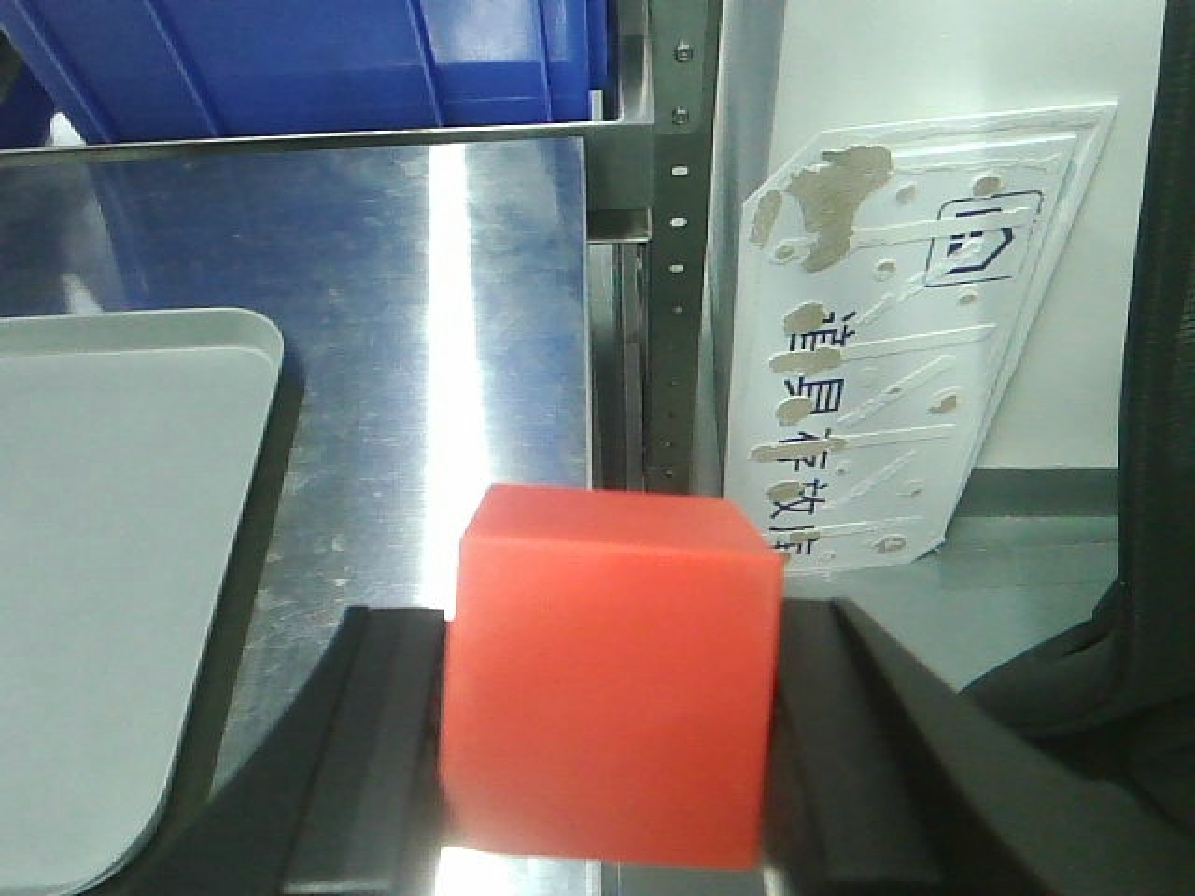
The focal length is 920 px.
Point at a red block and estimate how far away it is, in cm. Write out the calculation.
Pixel: (611, 661)
Endpoints: (594, 857), (624, 492)
Span in the image = sqrt((624 - 594)^2 + (857 - 492)^2) = 366 px
Real span: about 3.9 cm
Depth = focal length * real span / span in the image = 920 * 3.9 / 366 = 9.8 cm
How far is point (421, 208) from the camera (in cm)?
47.8
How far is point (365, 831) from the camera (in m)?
0.075
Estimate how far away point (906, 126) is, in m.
0.762
